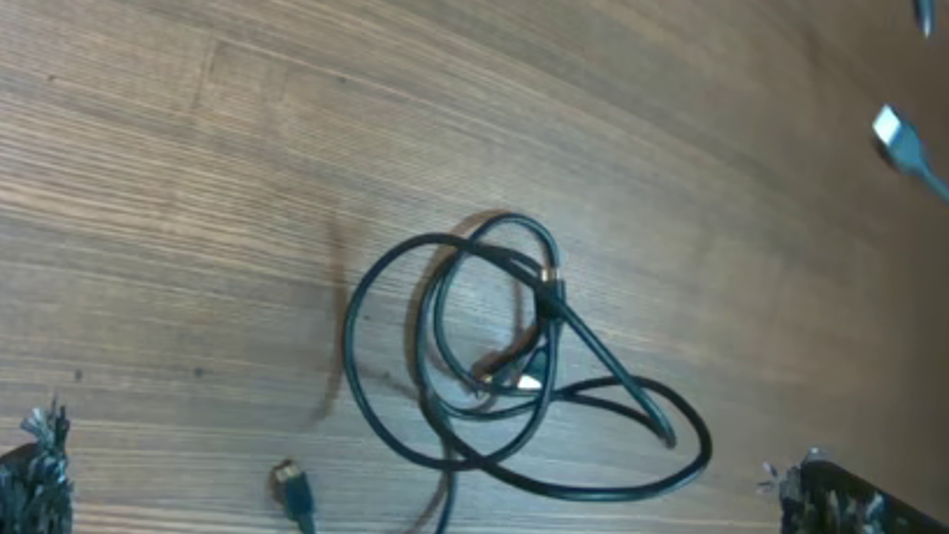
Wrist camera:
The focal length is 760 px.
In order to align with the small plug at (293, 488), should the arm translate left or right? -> Left, as far as I can tell.
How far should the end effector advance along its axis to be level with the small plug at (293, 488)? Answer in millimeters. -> Approximately 220 mm.
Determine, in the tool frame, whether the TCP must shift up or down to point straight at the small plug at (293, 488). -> You'd move down.
